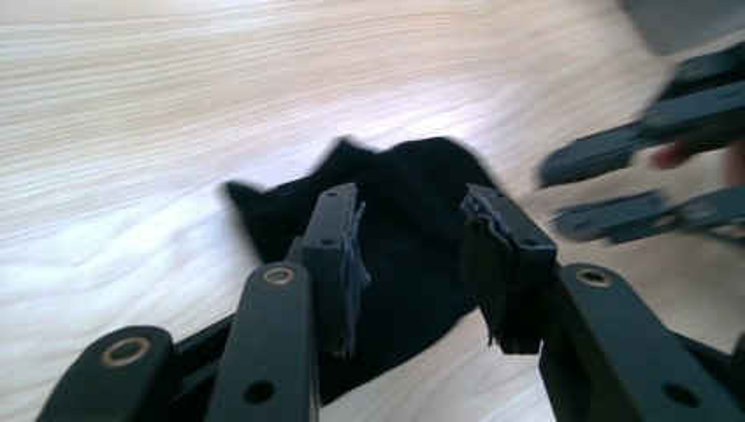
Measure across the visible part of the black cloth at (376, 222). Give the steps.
Physical size ≈ 10.0 cm
Endpoints: (340, 142), (431, 343)
Apparent size = √((431 - 340)² + (343 - 142)²) = 221 px
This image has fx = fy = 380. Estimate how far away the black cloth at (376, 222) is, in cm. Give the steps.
Depth = focal length × physical size / apparent size = 380 × 10.0 / 221 = 17.2 cm
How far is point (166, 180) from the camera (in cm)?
15.3
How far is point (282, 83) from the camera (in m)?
0.18
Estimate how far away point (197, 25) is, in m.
0.17
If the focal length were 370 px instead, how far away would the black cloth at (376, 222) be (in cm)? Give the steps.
Depth = focal length × physical size / apparent size = 370 × 10.0 / 221 = 16.7 cm
